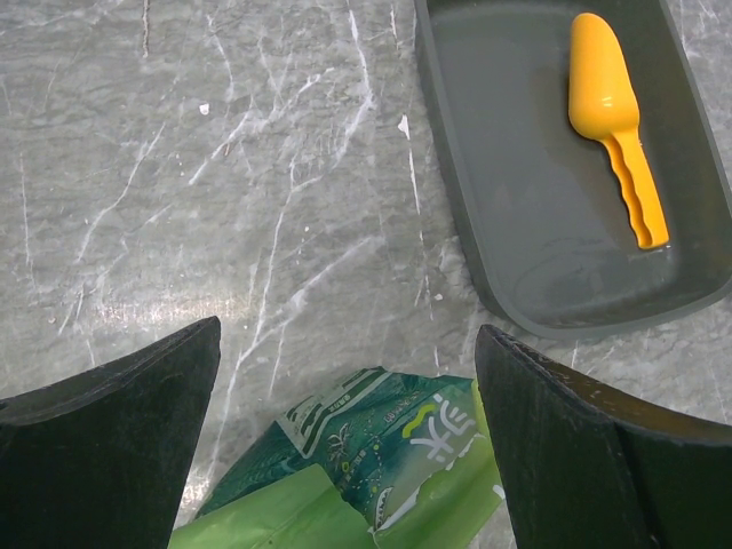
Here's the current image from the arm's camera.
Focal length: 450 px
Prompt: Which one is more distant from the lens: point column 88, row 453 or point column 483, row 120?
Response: point column 483, row 120

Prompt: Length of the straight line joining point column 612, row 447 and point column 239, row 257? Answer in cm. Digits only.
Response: 33.2

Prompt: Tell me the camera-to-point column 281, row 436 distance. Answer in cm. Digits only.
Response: 28.6

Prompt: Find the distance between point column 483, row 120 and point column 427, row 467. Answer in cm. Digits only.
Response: 33.4

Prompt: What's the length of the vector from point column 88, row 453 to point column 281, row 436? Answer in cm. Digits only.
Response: 21.9

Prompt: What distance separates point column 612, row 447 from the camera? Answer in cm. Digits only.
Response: 6.7

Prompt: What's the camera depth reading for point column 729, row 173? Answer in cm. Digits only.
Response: 48.4

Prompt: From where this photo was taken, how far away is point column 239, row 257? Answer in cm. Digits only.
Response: 36.5

